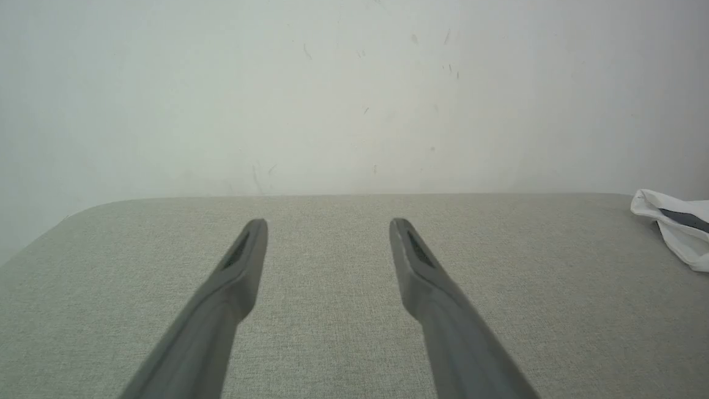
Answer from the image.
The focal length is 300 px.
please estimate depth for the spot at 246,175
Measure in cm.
65.0 cm.
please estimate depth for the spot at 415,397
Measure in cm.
22.0 cm.
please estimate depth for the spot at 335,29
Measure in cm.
54.1 cm.
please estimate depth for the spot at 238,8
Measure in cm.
50.4 cm.
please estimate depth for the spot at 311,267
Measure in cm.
32.9 cm.
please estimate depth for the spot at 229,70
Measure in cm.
54.9 cm.
